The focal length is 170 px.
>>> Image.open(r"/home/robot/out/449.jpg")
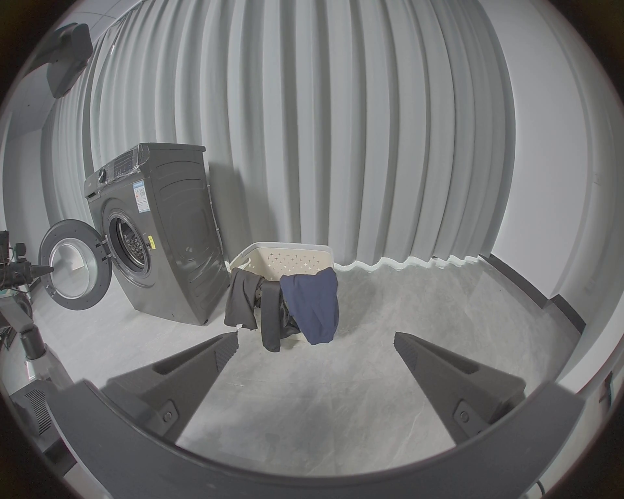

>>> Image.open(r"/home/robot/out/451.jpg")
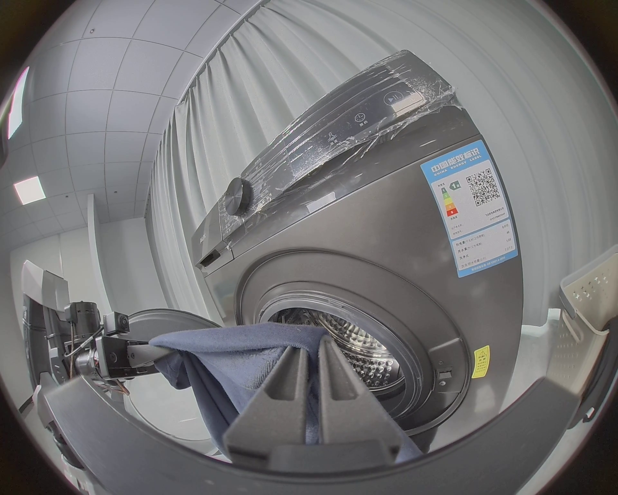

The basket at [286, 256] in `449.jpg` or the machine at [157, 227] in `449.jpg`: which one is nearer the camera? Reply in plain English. Of the machine at [157, 227] in `449.jpg` and the basket at [286, 256] in `449.jpg`, the one nearer the lens is the machine.
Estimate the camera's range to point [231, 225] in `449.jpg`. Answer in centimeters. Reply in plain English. From the look of it, point [231, 225] in `449.jpg` is 106.8 centimeters from the camera.
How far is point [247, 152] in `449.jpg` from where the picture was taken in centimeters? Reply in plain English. Point [247, 152] in `449.jpg` has a depth from the camera of 85.4 centimeters.
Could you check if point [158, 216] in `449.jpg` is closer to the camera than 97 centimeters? yes
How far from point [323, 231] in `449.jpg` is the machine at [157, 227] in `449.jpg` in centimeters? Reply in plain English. Taking depth into account, the machine at [157, 227] in `449.jpg` and point [323, 231] in `449.jpg` are 89.3 centimeters apart.
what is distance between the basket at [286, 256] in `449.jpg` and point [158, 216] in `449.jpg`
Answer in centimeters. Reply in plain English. As the crow flies, the basket at [286, 256] in `449.jpg` to point [158, 216] in `449.jpg` is 55.7 centimeters.
